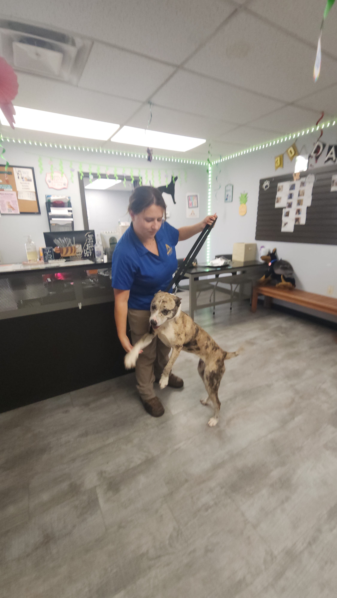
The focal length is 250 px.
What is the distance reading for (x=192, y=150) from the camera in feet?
12.6

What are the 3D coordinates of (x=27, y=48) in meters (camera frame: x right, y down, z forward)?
(-0.89, -1.58, 1.55)

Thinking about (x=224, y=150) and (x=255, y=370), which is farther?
(x=224, y=150)

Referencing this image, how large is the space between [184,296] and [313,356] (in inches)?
96.9

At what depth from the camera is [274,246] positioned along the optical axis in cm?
380

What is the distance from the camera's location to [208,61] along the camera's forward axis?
5.67ft

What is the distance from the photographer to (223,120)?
8.84 feet

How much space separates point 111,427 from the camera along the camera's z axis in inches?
66.9

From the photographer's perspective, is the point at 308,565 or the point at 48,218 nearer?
the point at 308,565

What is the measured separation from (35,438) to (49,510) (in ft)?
1.66

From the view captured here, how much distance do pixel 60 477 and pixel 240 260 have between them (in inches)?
140

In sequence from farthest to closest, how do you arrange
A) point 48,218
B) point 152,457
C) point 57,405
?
point 48,218 → point 57,405 → point 152,457

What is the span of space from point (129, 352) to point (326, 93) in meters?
2.75

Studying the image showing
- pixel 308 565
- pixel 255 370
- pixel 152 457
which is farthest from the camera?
pixel 255 370

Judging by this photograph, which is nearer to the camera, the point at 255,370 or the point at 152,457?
the point at 152,457

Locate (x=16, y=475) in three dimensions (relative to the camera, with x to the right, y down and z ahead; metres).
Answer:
(-0.85, 1.00, 1.38)

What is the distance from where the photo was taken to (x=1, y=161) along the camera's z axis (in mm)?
3275

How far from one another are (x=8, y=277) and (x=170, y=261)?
1.05 metres

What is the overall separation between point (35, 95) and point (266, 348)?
3.26 m

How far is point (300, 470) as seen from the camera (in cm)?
140

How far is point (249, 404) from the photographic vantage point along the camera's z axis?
190 cm

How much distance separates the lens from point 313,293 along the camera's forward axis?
335cm

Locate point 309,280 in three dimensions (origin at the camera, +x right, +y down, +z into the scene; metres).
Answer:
(1.95, -0.25, 3.39)
